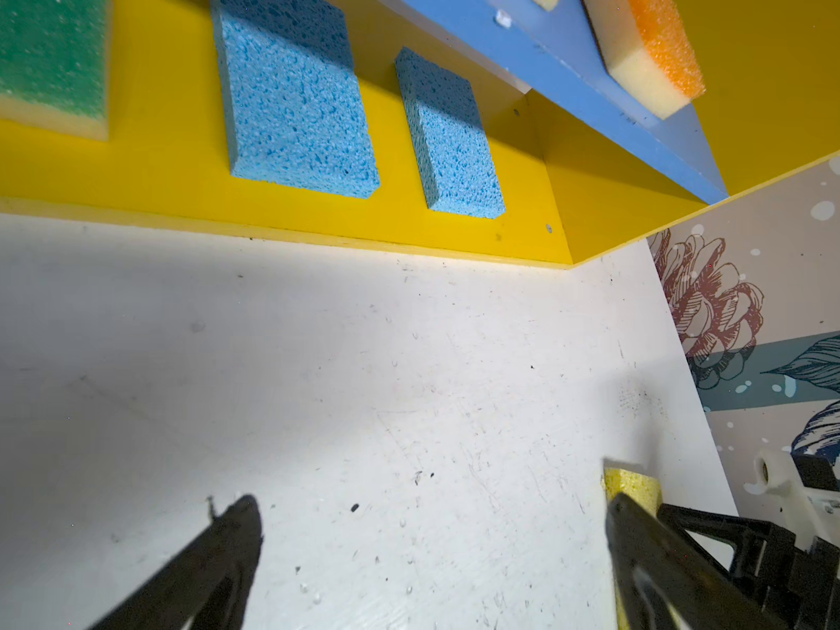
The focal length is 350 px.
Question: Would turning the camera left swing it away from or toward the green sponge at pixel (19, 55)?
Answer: Toward

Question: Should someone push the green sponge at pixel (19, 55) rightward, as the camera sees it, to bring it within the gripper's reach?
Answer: Yes

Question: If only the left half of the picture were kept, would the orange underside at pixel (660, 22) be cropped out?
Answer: Yes

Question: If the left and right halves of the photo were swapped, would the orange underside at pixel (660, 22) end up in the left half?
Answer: Yes

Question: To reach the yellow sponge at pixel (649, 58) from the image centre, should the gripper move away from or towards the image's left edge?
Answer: Away from

